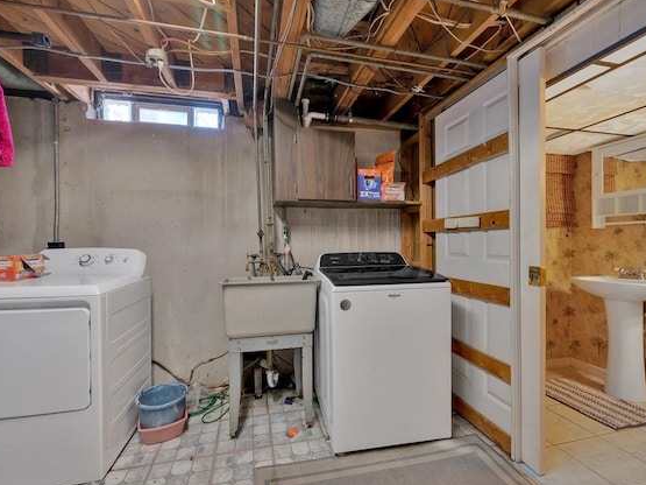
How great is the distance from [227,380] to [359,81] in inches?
96.7

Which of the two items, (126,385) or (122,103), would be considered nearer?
(126,385)

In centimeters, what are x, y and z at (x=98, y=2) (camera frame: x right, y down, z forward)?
(-114, -121, 151)

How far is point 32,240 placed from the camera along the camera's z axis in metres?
2.18

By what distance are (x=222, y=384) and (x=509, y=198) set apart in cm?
245

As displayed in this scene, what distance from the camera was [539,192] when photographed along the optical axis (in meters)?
1.49

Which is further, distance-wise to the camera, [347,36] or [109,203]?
[109,203]

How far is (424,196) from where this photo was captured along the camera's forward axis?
2.40 metres

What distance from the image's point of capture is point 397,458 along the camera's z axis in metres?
1.68

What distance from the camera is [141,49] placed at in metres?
2.01

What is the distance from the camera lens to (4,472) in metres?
1.42

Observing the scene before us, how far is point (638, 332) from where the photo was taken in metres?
2.30

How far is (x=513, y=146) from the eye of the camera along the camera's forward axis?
1.60m

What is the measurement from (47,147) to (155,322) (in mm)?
1518

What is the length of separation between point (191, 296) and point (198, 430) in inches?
37.5

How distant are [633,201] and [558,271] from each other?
81cm

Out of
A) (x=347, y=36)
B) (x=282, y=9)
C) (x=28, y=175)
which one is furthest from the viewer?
(x=28, y=175)

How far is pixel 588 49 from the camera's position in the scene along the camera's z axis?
133cm

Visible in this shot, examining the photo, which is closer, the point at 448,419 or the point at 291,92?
the point at 448,419

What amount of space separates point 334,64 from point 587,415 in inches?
116

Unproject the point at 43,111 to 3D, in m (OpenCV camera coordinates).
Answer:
(-2.06, -0.96, 2.20)

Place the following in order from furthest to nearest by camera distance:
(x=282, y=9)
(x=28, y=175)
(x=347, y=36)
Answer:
(x=28, y=175) → (x=347, y=36) → (x=282, y=9)

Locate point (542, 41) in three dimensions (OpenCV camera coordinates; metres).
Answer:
(1.05, -0.96, 1.45)
